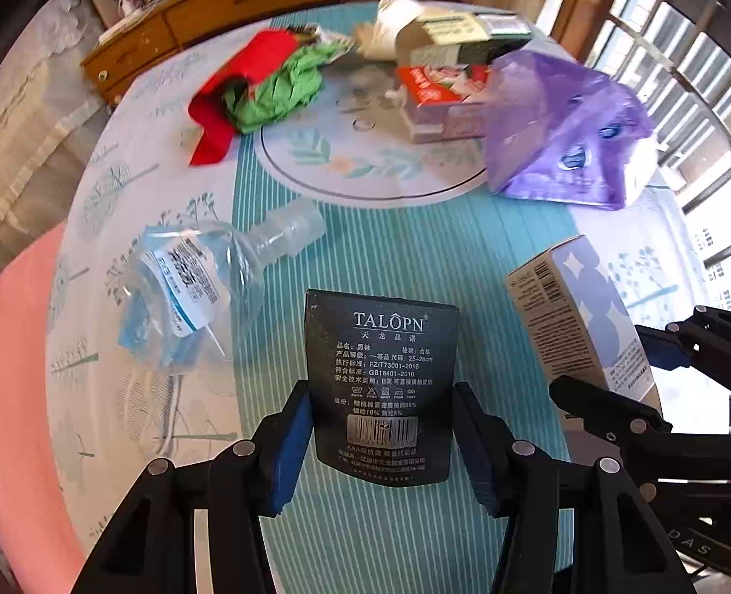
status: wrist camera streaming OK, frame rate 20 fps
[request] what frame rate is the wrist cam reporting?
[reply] 20 fps
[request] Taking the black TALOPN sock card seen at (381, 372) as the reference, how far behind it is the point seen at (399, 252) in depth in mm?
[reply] 58
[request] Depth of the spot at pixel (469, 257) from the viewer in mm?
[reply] 160
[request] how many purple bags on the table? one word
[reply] One
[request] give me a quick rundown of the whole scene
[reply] A tabletop with a blue and white patterned cloth has assorted packaging and crumpled items on it, mostly toward the far end. A black TALOPN card is between the gripper fingers in front, and a second black gripper is at a box on the right. There's wooden furniture behind the table and metal railings at the upper right.
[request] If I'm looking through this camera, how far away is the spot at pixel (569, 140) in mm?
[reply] 129
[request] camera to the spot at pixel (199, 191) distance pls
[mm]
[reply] 189
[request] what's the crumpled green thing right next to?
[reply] the red crumpled item
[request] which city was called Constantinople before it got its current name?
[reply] Istanbul was formerly called Constantinople.
